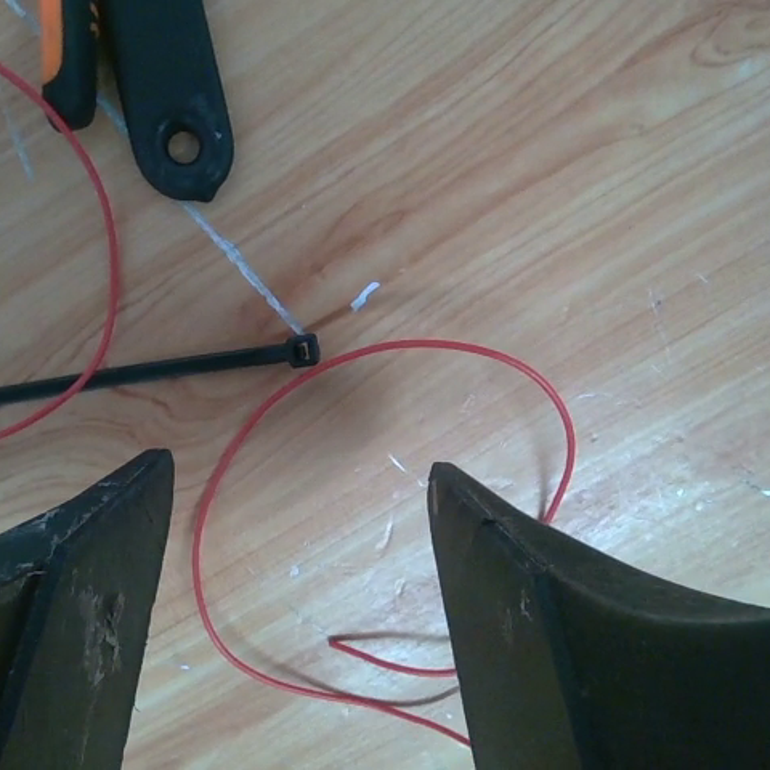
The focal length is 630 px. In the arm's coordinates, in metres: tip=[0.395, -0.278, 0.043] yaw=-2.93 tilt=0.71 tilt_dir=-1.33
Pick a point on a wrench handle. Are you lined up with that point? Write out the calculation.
Wrench handle: pixel (170, 97)
Where the gripper would land if lowered vertically: (300, 443)
Offset right in the picture: about -0.032 m
Offset up in the picture: about 0.087 m
Picture right, in the arm's axes = (cos(yaw), sin(yaw)) = (cos(-2.93), sin(-2.93)) = (-0.978, -0.210)
Picture up, in the arm's axes = (-sin(yaw), cos(yaw)) = (0.210, -0.978)
Move = offset right * picture right + offset up * picture up = -0.032 * (-0.978, -0.210) + 0.087 * (0.210, -0.978) = (0.050, -0.078) m
Target = tip + move = (0.395, -0.278) + (0.050, -0.078) = (0.445, -0.356) m
Distance to move = sqrt(0.050^2 + (-0.078)^2) = 0.093 m
Lined up (within 0.02 m)? 0.093 >= 0.02, so no
